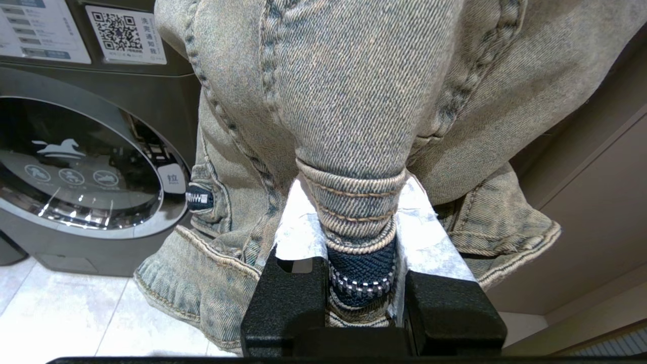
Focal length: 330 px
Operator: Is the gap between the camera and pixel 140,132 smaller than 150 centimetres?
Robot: Yes
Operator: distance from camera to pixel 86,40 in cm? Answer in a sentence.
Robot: In camera coordinates, pixel 86,40 has a depth of 51 centimetres.
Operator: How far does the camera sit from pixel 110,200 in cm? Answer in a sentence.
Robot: The picture puts pixel 110,200 at a depth of 84 centimetres.
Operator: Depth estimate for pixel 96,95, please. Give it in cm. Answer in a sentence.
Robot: Pixel 96,95 lies at roughly 59 centimetres from the camera.
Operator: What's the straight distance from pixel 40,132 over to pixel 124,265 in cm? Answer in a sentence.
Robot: The distance from pixel 40,132 to pixel 124,265 is 57 centimetres.
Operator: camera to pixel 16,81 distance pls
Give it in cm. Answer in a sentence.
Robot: The picture puts pixel 16,81 at a depth of 57 centimetres.
